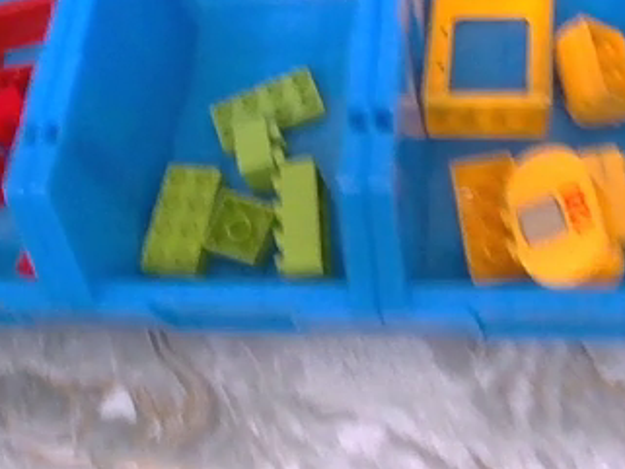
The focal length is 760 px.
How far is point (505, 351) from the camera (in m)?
0.37
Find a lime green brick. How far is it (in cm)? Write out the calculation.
Position in the image: (304, 236)
Edges: (278, 218), (328, 217)
Size in the image = √((328 − 278)² + (218 − 217)²) = 50 px
Physical size ≈ 2.6 cm
Distance = focal length × physical size ÷ size in the image = 760 × 2.6 ÷ 50 = 39.5 cm
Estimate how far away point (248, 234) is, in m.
0.40
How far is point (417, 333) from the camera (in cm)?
38.7
